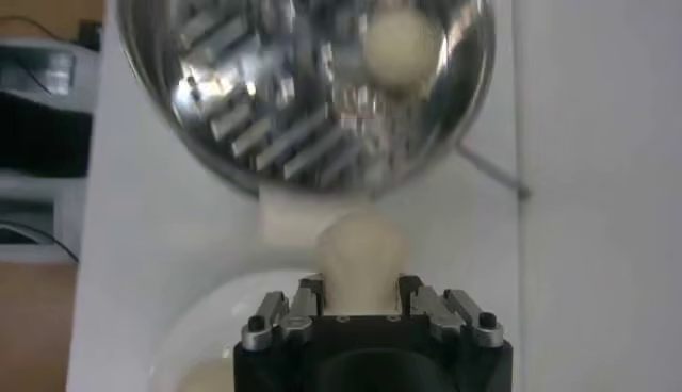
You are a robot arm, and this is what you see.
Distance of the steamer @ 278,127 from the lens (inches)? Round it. Around 13 inches.
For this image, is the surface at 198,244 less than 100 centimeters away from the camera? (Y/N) Y.
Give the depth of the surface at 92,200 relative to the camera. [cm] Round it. Around 43 centimeters.
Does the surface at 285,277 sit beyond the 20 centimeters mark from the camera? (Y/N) Y.
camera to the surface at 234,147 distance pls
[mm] Around 315 millimeters.
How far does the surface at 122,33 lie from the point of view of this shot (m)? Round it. Around 0.24 meters.
